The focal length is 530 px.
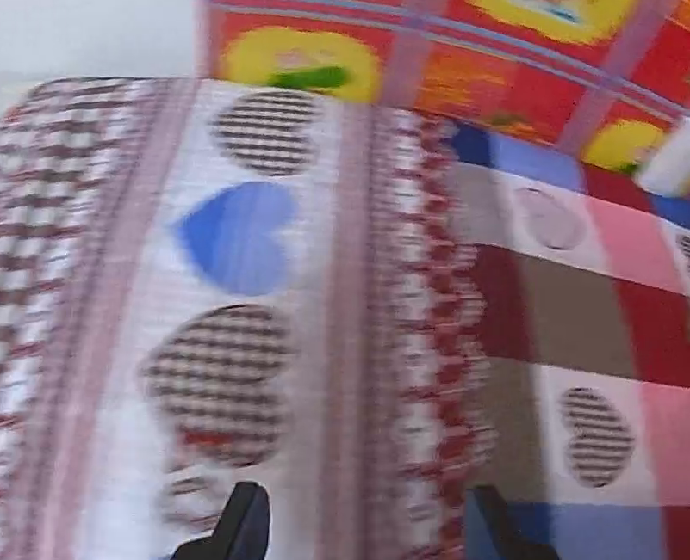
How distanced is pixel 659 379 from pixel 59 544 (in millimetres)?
346

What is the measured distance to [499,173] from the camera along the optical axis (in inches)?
14.65

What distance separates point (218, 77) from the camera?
15.28 inches

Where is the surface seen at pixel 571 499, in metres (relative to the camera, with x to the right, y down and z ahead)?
(0.116, 0.109, 0.237)

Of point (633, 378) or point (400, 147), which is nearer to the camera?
point (633, 378)

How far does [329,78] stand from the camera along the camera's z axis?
1.261 ft

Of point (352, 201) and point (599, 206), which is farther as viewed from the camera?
point (599, 206)

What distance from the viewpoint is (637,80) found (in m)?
0.342

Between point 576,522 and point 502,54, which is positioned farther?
point 502,54

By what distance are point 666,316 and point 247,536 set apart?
33.6 centimetres

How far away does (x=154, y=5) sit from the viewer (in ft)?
1.100

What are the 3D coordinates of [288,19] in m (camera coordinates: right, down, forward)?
(-0.041, -0.185, 0.343)

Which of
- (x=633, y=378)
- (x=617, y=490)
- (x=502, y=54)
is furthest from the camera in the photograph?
(x=502, y=54)

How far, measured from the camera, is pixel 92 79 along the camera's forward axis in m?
0.377

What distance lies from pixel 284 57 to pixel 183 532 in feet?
1.053

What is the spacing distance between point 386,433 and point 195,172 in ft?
0.662

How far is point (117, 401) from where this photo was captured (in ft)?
0.767

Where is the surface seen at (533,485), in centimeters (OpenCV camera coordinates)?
(9.4, 10.1, 23.9)

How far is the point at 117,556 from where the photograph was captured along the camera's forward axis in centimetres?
19.1

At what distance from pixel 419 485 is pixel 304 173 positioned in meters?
0.206

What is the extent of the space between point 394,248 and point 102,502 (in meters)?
0.210

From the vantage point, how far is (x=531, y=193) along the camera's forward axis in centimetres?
36.6

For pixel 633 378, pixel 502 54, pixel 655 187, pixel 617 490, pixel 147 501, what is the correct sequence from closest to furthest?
pixel 147 501, pixel 617 490, pixel 633 378, pixel 502 54, pixel 655 187
